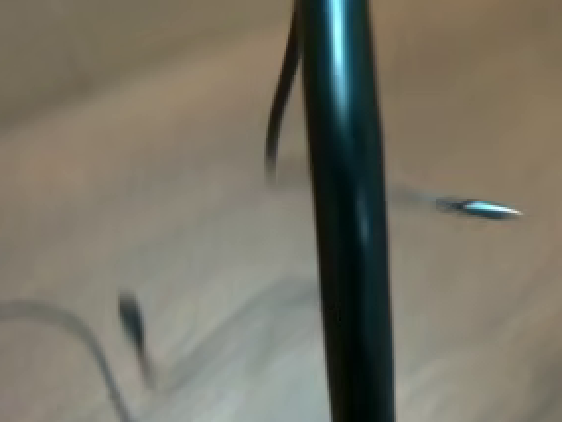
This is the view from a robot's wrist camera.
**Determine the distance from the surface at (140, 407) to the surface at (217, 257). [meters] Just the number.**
0.135

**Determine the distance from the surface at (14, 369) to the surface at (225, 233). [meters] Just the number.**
0.192

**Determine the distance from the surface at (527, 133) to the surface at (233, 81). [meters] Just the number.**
0.293

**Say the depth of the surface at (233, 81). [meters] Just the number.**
0.639

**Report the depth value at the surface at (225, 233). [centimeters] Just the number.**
56.7

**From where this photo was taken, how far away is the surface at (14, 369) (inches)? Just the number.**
20.3

